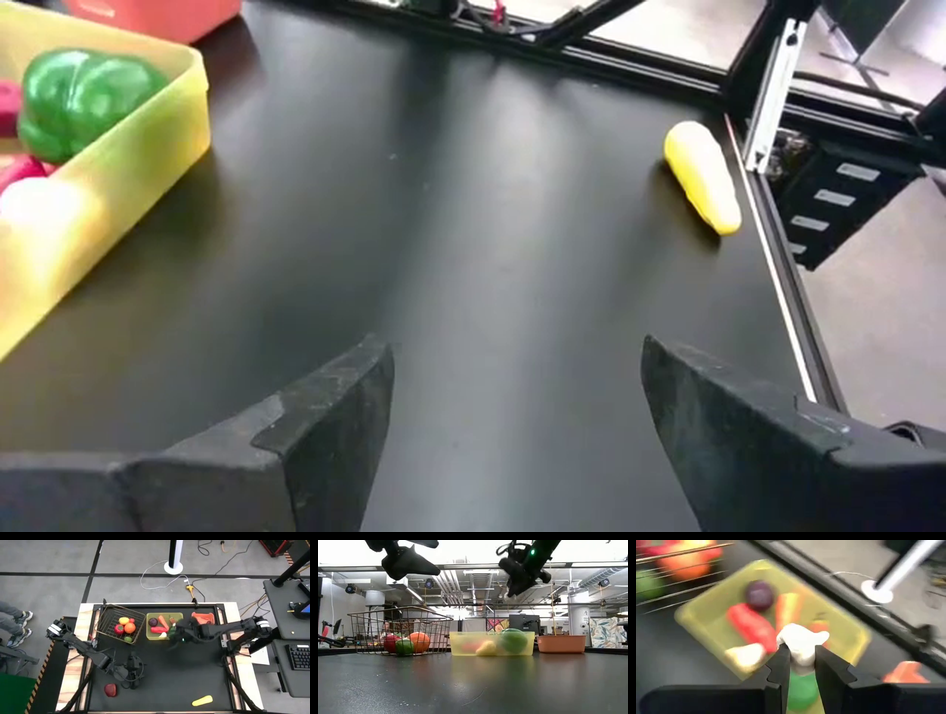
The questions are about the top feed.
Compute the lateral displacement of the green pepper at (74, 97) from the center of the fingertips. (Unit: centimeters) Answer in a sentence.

To line the gripper up with the green pepper at (74, 97), it needs to move 24.2cm left.

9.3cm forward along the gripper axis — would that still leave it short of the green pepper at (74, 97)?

Yes.

